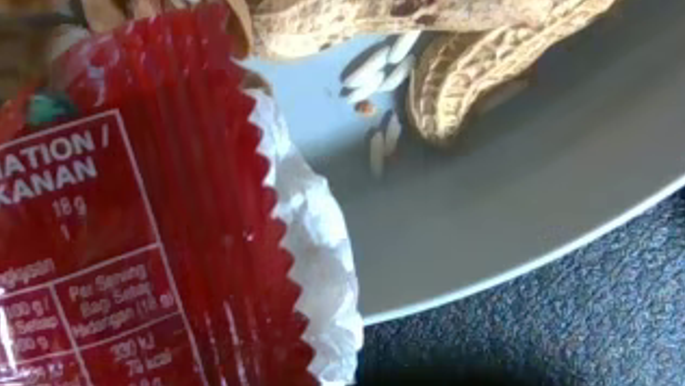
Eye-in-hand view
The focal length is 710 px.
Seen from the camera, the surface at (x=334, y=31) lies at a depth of 0.091 m.
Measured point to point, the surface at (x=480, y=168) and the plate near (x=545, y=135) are 0.009 m apart.
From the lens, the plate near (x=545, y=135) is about 0.097 m away.
